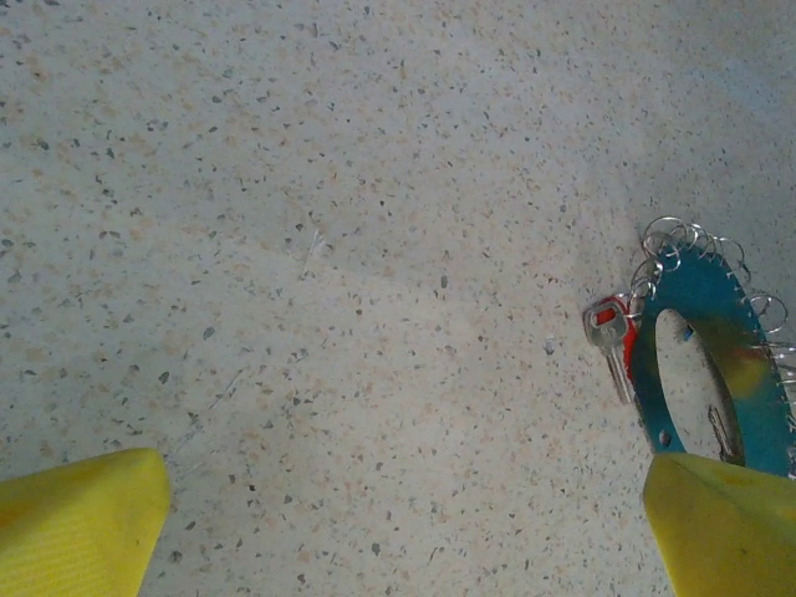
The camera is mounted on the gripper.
Q1. How far should I advance the hand so its fingertips are level with the key seen at (606, 323)? Reply in plain English.
A1. About 5.8 inches along the axis.

Q2. For alignment with the key seen at (606, 323), is a rightward move of the end effector required?
A2. Yes.

